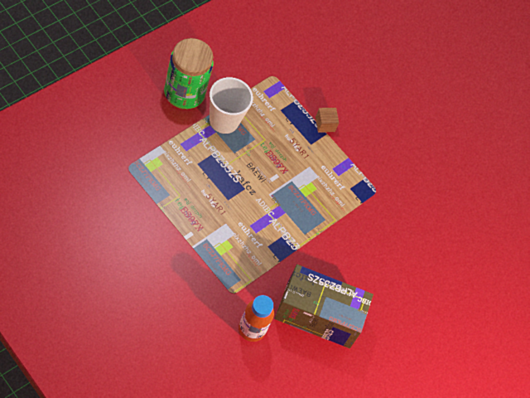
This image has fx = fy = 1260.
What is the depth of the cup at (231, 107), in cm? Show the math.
Actual size ≈ 9.0 cm
Edge pixels: (231, 77), (231, 132)
Size in pixels = 132 − 77 = 55 px
Depth = focal length × actual size / size in pixels = 1260 × 9.0 / 55 = 206.2 cm
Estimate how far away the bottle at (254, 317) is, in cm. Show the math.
Actual size ≈ 4.0 cm
Edge pixels: (244, 312), (269, 324)
Size in pixels = √((269 − 244)² + (324 − 312)²) = 28 px
Depth = focal length × actual size / size in pixels = 1260 × 4.0 / 28 = 180.0 cm
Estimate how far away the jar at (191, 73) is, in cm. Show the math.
Actual size ≈ 6.7 cm
Edge pixels: (168, 68), (209, 78)
Size in pixels = √((209 − 168)² + (78 − 68)²) = 42 px
Depth = focal length × actual size / size in pixels = 1260 × 6.7 / 42 = 201.0 cm
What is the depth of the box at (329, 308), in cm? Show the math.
Actual size ≈ 12.8 cm
Edge pixels: (284, 291), (363, 322)
Size in pixels = √((363 − 284)² + (322 − 291)²) = 85 px
Depth = focal length × actual size / size in pixels = 1260 × 12.8 / 85 = 189.7 cm
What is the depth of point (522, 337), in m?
2.002
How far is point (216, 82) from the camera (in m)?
2.019
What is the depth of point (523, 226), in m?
2.094
